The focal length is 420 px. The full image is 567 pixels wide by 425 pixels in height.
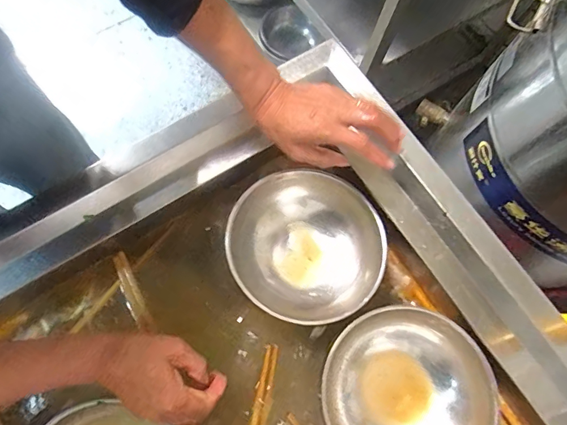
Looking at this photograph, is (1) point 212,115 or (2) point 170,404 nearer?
(2) point 170,404

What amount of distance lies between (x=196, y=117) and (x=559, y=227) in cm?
60.3

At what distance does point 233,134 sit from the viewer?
1.637 feet

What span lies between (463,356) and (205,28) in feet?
1.388

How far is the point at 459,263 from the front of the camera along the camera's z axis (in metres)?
0.466

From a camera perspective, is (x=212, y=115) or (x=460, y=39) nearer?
(x=212, y=115)

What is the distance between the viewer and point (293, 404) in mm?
487

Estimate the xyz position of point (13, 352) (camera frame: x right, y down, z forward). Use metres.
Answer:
(-0.226, 0.117, 0.353)

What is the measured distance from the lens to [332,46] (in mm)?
518

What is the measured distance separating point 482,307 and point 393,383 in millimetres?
142

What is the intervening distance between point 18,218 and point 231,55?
29.6 centimetres

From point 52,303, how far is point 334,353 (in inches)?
12.91

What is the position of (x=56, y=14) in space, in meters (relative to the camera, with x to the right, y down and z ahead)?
(-0.845, -0.738, 1.516)

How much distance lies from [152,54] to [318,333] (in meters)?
1.253

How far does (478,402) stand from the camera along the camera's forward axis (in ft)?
1.497

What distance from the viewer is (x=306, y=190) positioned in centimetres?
51.5

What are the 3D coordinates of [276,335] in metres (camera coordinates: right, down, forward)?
(-0.009, 0.144, 0.507)

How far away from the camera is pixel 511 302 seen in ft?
1.488

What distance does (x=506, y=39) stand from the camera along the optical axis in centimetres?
133.2

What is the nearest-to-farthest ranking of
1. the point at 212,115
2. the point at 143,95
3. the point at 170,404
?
the point at 170,404
the point at 212,115
the point at 143,95

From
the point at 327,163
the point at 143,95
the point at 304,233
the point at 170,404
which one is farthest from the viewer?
the point at 143,95

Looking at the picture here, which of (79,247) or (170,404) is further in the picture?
(79,247)

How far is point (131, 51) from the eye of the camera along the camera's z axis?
4.696ft
